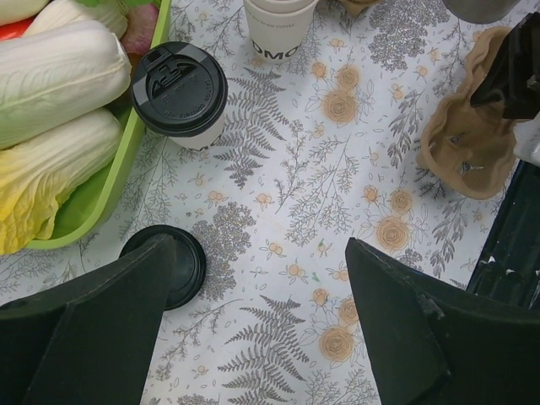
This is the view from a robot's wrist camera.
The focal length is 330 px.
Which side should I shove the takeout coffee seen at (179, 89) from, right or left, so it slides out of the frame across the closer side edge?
right

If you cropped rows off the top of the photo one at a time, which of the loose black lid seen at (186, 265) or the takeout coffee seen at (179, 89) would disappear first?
the takeout coffee

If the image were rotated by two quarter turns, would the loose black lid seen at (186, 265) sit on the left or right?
right

